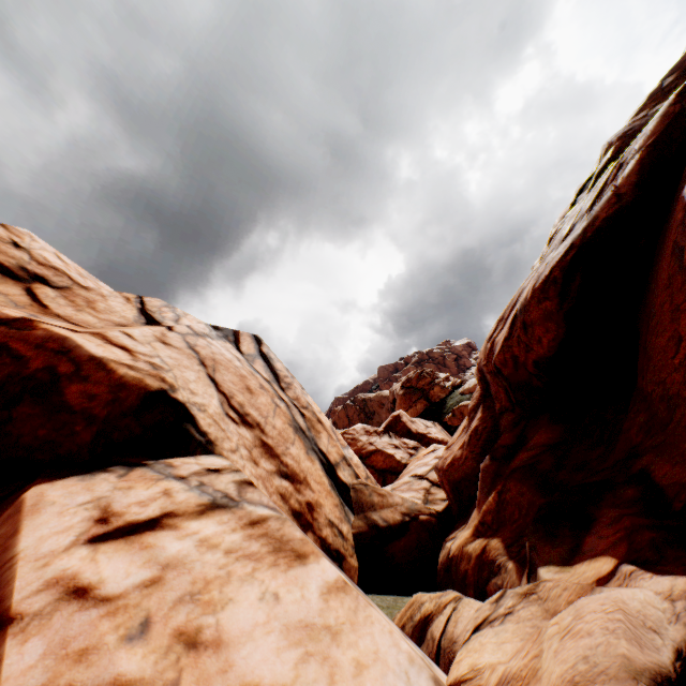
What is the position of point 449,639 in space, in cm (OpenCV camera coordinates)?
(193, 536, 620)

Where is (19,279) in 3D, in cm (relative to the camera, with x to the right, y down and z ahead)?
(-950, -188, 1009)

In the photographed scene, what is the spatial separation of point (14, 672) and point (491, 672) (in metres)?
4.68

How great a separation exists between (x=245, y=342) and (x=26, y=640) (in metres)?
13.1

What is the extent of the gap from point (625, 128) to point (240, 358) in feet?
55.0

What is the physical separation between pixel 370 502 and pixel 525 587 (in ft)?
33.4

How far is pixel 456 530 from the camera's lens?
11516 millimetres

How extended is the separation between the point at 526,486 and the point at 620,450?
244 centimetres

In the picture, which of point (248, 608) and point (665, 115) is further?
point (665, 115)

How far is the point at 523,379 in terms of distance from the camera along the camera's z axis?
29.7 ft

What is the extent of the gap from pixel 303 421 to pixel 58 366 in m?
9.47

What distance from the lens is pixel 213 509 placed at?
20.5ft

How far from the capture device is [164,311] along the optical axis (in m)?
14.0

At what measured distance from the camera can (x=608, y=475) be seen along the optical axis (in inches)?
221

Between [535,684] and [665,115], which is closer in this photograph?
[535,684]

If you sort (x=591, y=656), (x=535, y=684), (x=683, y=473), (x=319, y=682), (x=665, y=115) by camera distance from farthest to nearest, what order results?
(x=665, y=115) → (x=683, y=473) → (x=319, y=682) → (x=535, y=684) → (x=591, y=656)

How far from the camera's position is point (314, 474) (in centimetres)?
1332

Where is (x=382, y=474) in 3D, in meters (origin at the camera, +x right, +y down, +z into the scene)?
(3.10, 10.42, 27.22)

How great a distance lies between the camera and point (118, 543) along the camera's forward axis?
5.07 meters

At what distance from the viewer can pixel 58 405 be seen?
23.4 ft

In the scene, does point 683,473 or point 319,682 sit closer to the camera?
point 319,682

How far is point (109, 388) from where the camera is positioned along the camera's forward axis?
25.2 feet

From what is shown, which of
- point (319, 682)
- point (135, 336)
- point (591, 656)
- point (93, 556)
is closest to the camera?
point (591, 656)
